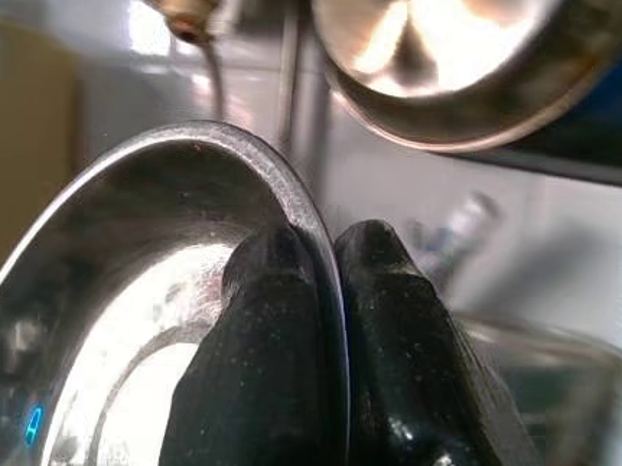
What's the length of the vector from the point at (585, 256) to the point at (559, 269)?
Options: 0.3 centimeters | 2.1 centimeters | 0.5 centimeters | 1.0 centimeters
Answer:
2.1 centimeters
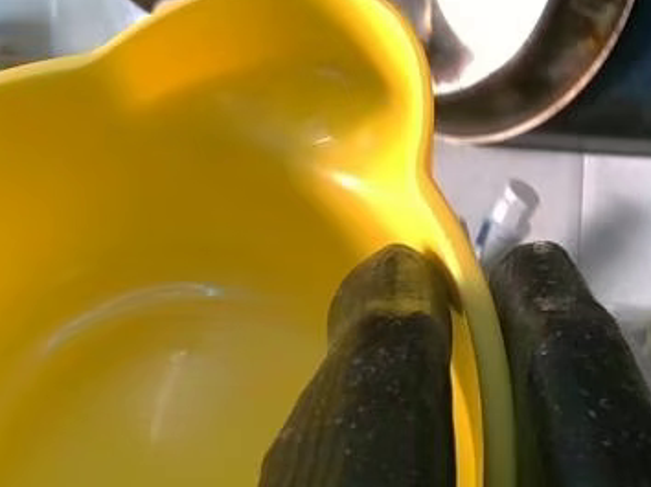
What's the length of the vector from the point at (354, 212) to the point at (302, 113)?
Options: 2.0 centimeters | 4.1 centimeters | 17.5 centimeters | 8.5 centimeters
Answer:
2.0 centimeters
